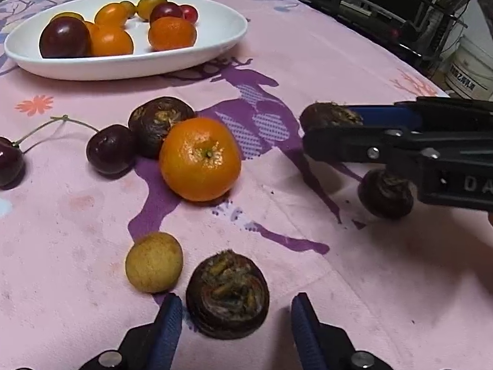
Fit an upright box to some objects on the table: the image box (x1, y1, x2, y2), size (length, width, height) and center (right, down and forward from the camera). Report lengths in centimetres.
- dark red cherry: [86, 124, 137, 177], [2.6, 2.0, 2.1], [-7.2, -1.9, 15.5] cm

